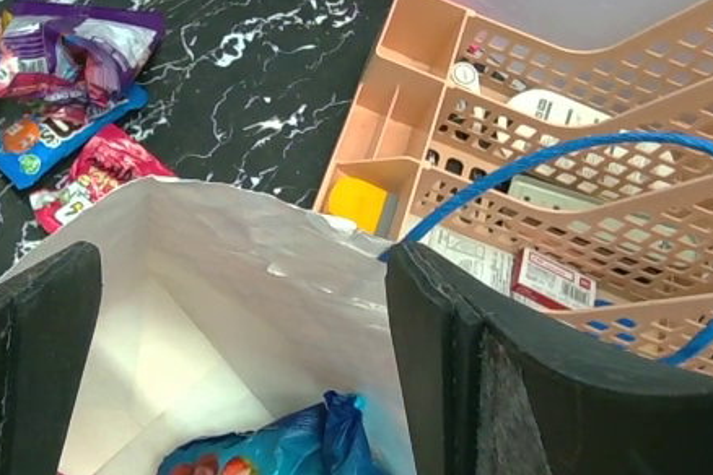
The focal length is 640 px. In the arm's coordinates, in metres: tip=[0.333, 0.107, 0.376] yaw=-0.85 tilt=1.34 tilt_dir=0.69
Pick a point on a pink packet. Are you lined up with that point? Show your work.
Pink packet: pixel (113, 158)
Going straight down, the gripper lands at: (193, 419)
Gap right in the image ≈ -0.075 m
Gap up in the image ≈ 0.202 m
Image right, in the arm's axes = (cos(yaw), sin(yaw)) = (cos(-0.85), sin(-0.85)) = (0.660, -0.751)
Image up, in the arm's axes = (-sin(yaw), cos(yaw)) = (0.751, 0.660)
Move = gap right · image right + gap up · image up = -0.075 · (0.660, -0.751) + 0.202 · (0.751, 0.660) = (0.102, 0.190) m
Goal = tip + move = (0.333, 0.107) + (0.102, 0.190) = (0.435, 0.297) m
Distance to move = √(0.102² + 0.190²) = 0.216 m
Lined up (within 0.02 m)? 0.216 ≥ 0.02, so no
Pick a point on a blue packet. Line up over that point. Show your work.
Blue packet: pixel (38, 142)
Going straight down, the gripper lands at: (193, 419)
Gap right in the image ≈ -0.133 m
Gap up in the image ≈ 0.206 m
Image right, in the arm's axes = (cos(yaw), sin(yaw)) = (cos(-0.85), sin(-0.85)) = (0.660, -0.751)
Image up, in the arm's axes = (-sin(yaw), cos(yaw)) = (0.751, 0.660)
Move = gap right · image right + gap up · image up = -0.133 · (0.660, -0.751) + 0.206 · (0.751, 0.660) = (0.067, 0.236) m
Goal = tip + move = (0.333, 0.107) + (0.067, 0.236) = (0.400, 0.343) m
Distance to move = √(0.067² + 0.236²) = 0.245 m
Lined up before moving (within 0.02 m)? 0.245 ≥ 0.02, so no
